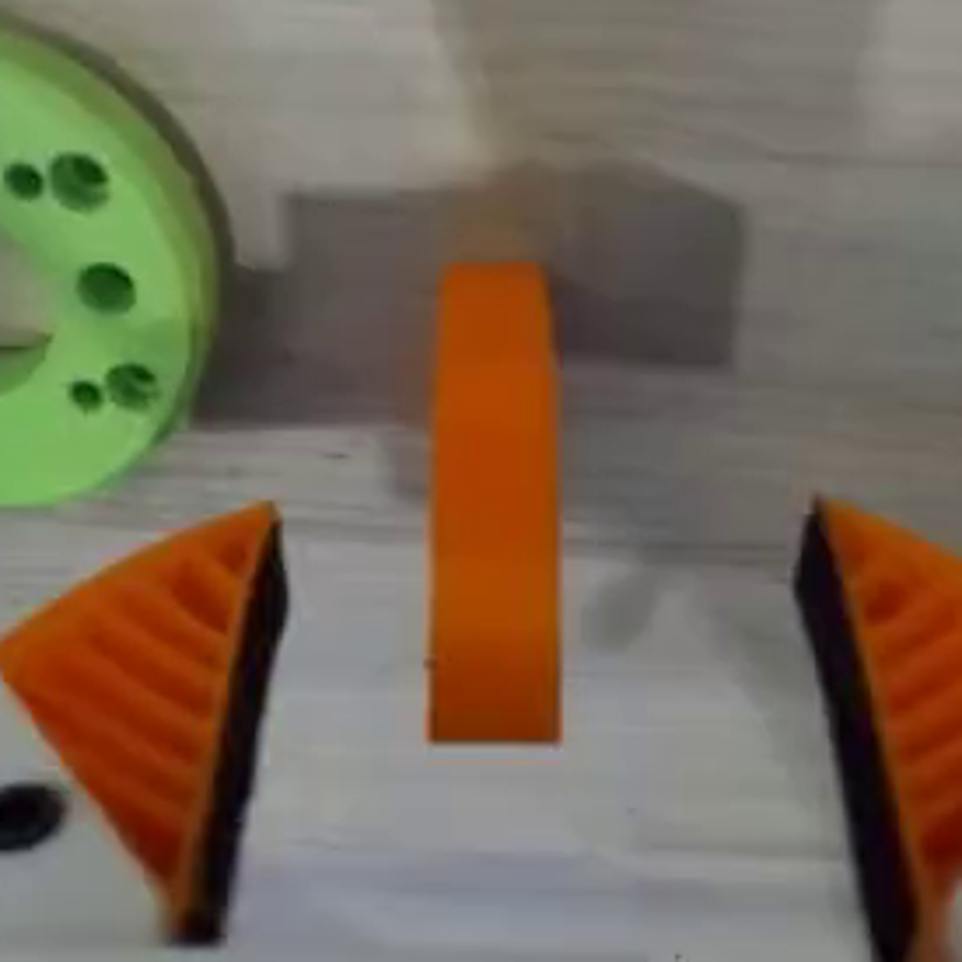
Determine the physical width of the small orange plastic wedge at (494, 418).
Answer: 0.019 m
